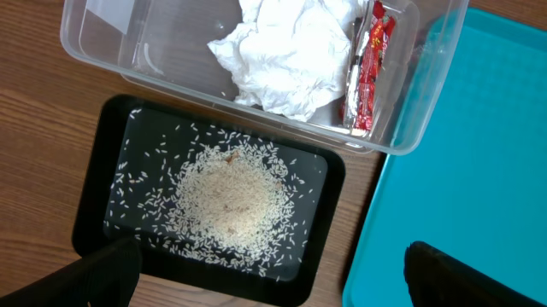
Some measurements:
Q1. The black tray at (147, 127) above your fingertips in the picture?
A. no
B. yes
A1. B. yes

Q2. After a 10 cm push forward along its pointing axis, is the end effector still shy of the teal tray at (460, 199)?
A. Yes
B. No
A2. A. Yes

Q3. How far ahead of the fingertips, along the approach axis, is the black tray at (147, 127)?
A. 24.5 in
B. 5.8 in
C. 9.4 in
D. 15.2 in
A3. C. 9.4 in

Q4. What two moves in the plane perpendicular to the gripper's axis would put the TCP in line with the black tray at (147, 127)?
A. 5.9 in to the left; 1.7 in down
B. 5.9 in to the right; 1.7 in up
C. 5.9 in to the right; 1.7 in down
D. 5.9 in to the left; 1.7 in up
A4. A. 5.9 in to the left; 1.7 in down

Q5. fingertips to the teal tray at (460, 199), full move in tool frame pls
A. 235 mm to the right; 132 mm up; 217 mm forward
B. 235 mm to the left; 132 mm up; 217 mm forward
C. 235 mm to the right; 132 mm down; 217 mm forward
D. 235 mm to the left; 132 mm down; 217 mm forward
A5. C. 235 mm to the right; 132 mm down; 217 mm forward

